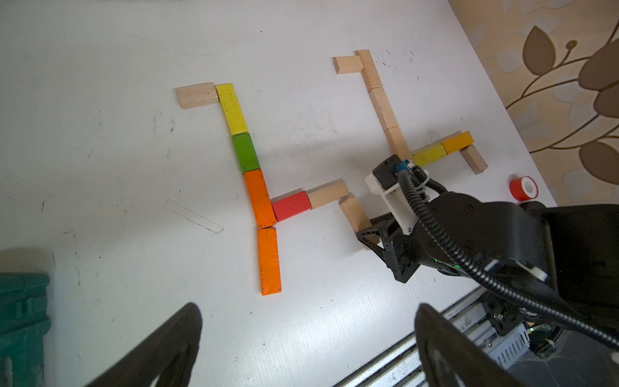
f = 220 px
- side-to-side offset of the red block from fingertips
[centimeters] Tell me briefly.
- Just about 2.8 cm left.
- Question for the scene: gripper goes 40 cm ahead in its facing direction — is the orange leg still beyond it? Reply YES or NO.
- NO
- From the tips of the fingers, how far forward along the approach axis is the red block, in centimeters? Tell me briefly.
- Looks like 24.0 cm.
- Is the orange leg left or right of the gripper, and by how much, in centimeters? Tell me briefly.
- Something like 5.7 cm left.
